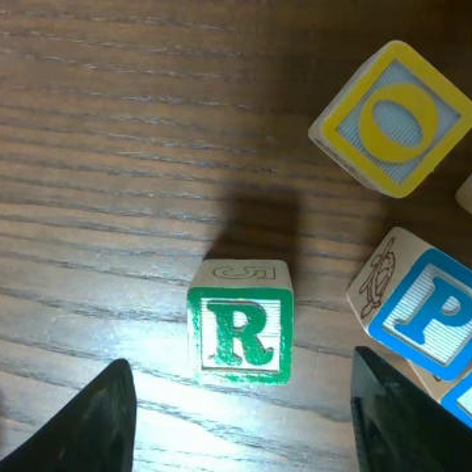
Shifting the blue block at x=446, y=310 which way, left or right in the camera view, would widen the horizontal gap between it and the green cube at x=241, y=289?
right
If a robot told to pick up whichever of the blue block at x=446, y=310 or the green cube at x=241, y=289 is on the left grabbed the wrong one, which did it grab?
the blue block
